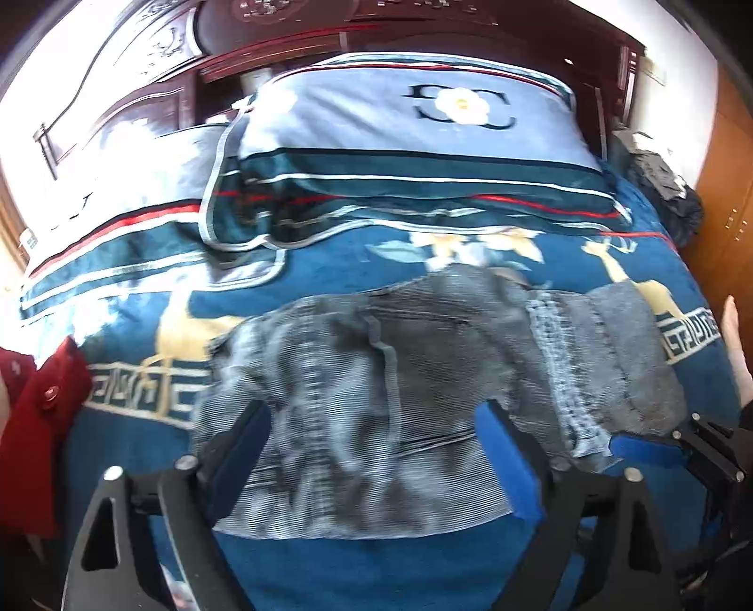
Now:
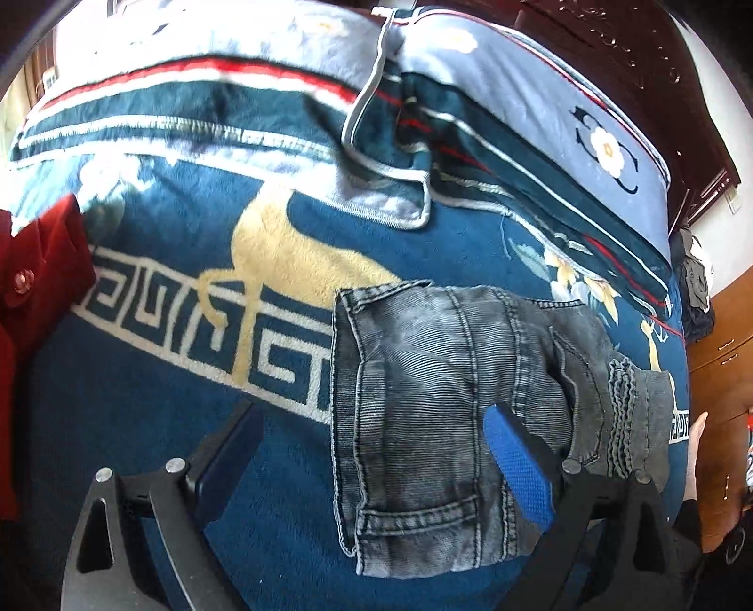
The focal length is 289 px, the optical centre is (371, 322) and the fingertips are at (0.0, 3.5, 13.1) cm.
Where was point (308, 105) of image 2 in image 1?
[177, 228]
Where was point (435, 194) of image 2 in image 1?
[285, 245]
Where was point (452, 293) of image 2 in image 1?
[262, 318]
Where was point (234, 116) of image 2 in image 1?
[146, 254]
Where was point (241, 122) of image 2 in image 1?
[151, 256]
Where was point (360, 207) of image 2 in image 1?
[226, 283]
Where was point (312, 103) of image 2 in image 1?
[179, 225]
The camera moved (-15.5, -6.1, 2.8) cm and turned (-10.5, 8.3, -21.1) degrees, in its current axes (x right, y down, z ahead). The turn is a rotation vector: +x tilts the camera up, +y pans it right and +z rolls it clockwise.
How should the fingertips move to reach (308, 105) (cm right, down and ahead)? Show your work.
In image 1: (177, 228)
Lens distortion: too large to triangulate
Depth by eye ≈ 19.2 cm
Right of the camera ≈ -5.4 cm
Down from the camera ≈ -18.7 cm
From the fingertips = (right, down, depth) − fingertips = (-5.4, -18.7, 19.2) − (0.0, 3.5, 13.1) = (-5.4, -22.2, 6.1) cm
Would closing now pinch that exact spot? no
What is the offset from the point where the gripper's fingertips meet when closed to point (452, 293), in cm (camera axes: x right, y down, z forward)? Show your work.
In image 1: (262, 318)
Lens distortion: small
With the camera's turn undone = (262, 318) rotated by (10.5, -8.3, 21.1) degrees = (227, 212)
Disparity in x = 227 − 452 = -225 px
Pixels from centre = 227 − 371 = -144 px
Depth = (focal length × move right − pixels from centre × move ahead) / disparity = (289 × (-15.5) − (-144) × 2.8) / (-225) = (-4479.5 − (-403.2)) / (-225) = -4076.3 / (-225) = 18.1 cm
Right of the camera ≈ 5.3 cm
Down from the camera ≈ -1.9 cm
From the fingertips = (right, down, depth) − fingertips = (5.3, -1.9, 18.1) − (0.0, 3.5, 13.1) = (5.3, -5.4, 5.0) cm
Would closing now pinch that exact spot? no
